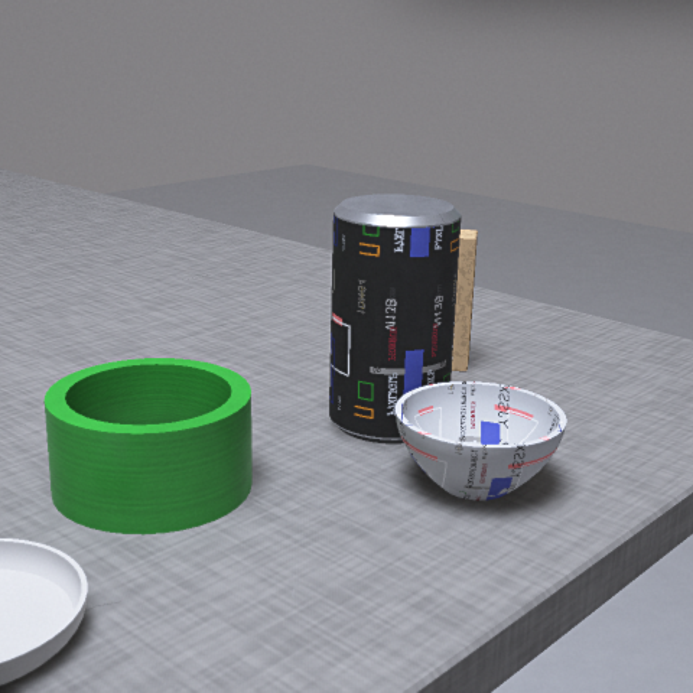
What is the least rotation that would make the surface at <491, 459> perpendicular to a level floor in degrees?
~14°
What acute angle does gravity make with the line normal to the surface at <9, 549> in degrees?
~80°
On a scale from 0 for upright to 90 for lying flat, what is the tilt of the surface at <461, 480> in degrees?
~35°
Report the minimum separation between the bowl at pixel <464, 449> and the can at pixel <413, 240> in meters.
~0.011m
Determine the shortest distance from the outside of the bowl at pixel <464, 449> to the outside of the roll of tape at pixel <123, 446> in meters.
~0.068m
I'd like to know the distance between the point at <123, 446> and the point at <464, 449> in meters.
~0.148m
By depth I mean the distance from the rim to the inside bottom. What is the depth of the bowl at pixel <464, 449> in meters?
~0.033m
